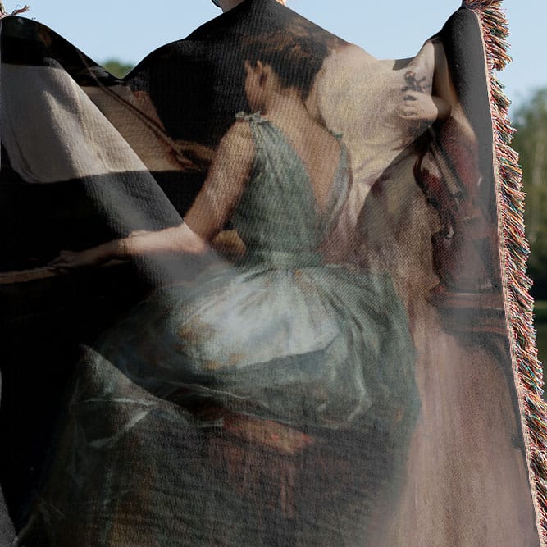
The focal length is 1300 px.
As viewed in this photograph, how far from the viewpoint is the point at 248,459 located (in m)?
2.94

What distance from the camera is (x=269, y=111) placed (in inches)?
121

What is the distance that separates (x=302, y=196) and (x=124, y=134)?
0.45 m

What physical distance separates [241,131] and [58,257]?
1.75ft

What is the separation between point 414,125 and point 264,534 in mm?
1055

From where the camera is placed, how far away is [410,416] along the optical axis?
3067 mm

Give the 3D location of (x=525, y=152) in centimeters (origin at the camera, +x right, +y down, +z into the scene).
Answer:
(1245, -595, 6489)

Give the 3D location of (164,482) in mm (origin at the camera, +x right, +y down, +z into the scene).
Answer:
(-246, 472, 2909)

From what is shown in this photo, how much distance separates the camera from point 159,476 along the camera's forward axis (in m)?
2.91

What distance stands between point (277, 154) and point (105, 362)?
63cm

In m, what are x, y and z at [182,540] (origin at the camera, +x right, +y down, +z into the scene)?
(-0.20, 0.60, 2.88)

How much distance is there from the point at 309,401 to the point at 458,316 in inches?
18.0

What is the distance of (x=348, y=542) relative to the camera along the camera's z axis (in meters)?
2.95

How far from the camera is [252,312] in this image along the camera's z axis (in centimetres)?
301

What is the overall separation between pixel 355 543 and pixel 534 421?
1.89 feet

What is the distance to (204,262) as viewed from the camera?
3.04 meters

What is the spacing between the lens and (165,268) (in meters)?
3.04

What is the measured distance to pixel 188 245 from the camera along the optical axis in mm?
3055
